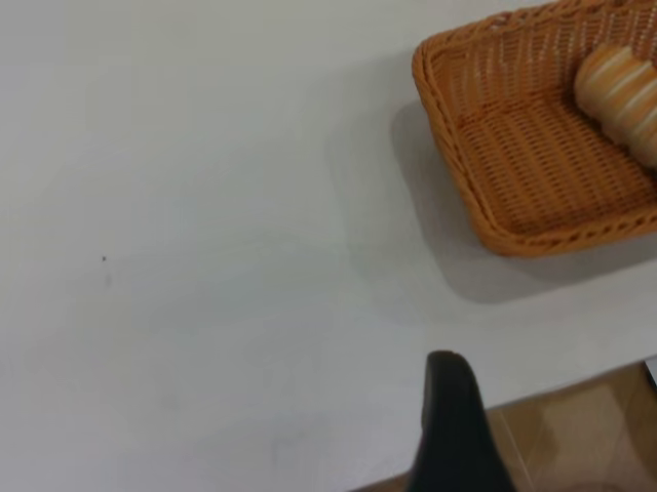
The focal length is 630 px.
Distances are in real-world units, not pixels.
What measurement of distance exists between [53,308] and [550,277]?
1.285 ft

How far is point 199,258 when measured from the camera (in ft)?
1.67

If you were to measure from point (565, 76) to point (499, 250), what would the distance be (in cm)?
21.7

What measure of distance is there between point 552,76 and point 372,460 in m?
0.36

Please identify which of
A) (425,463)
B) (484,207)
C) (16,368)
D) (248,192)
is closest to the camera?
(425,463)

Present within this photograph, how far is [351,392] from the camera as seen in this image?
1.533 feet

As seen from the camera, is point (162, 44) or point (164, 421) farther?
point (162, 44)

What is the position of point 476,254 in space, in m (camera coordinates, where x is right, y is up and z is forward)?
(0.116, -0.001, 0.515)

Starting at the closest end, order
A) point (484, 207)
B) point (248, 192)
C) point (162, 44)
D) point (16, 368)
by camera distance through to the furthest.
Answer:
point (484, 207)
point (16, 368)
point (248, 192)
point (162, 44)

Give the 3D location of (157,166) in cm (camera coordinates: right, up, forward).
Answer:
(-15.3, 7.5, 54.1)

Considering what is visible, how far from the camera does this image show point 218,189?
534 millimetres

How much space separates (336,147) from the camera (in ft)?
1.82

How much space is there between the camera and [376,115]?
1.867 feet

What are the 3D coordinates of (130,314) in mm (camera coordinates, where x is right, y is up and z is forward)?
(-158, -47, 488)

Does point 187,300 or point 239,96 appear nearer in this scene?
point 187,300

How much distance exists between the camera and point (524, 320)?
1.621ft

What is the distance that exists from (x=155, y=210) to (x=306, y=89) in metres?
0.18

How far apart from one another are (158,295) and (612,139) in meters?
0.40

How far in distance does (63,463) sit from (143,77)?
337mm

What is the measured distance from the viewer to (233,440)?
452 millimetres

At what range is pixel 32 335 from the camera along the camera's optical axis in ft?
1.57

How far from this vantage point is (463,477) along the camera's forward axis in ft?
0.28
